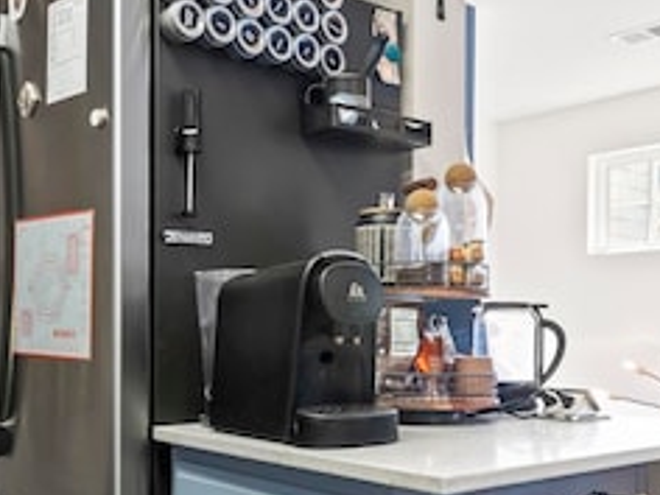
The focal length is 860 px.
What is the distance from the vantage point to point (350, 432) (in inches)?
48.6

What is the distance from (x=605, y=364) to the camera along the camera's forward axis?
5.57 m

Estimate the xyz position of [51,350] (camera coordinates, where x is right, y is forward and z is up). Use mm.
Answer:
(-529, 1593, -199)

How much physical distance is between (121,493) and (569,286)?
16.1ft

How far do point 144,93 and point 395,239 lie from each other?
0.53m

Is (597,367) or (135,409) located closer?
(135,409)

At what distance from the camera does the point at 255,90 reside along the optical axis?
1691mm

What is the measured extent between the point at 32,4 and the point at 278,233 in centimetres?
66

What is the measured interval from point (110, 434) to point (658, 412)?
1.15 m

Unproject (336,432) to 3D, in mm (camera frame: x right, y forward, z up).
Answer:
(9, 1220, -270)

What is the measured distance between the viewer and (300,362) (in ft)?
4.15

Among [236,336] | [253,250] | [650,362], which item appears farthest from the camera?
[650,362]

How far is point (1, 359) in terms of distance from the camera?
1727 mm

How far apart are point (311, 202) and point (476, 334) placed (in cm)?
44

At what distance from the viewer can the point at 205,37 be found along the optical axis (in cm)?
158

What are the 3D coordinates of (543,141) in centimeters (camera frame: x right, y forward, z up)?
(147, 613, 71)

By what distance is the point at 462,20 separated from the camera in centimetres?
218

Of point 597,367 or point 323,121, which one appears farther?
point 597,367

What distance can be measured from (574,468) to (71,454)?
0.89m

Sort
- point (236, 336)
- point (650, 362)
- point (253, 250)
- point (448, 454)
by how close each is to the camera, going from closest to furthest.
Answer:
point (448, 454) < point (236, 336) < point (253, 250) < point (650, 362)

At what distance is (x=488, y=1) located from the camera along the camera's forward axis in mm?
4167

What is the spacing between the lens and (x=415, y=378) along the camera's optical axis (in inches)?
61.3

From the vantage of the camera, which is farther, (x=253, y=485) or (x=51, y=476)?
(x=51, y=476)
